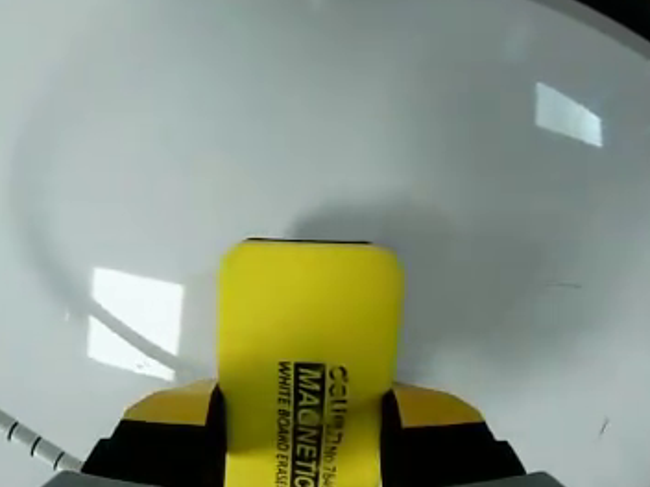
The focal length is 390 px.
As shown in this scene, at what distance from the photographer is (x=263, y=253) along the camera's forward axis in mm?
97

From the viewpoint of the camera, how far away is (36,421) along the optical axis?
0.494 feet

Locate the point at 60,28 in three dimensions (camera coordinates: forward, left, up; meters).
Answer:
(0.150, 0.143, 0.115)

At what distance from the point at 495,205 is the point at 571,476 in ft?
0.559

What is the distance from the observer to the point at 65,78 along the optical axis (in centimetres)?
15.1

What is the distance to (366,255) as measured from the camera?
0.100 metres

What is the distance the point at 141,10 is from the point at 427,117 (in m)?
0.149

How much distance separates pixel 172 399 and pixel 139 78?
0.141 metres

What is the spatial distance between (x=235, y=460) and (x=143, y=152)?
129mm

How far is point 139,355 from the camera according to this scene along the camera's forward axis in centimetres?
15.4

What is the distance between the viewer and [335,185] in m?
0.157

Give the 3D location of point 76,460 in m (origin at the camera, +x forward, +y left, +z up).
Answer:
(0.152, 0.129, -0.119)

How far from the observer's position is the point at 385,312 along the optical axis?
3.90 inches

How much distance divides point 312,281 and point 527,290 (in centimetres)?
11.5

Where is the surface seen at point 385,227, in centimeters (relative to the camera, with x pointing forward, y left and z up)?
(15.8, -2.4, 0.6)

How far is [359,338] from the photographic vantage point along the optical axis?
0.321 feet

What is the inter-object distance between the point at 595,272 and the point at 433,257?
0.093 meters

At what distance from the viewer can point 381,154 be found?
0.157m
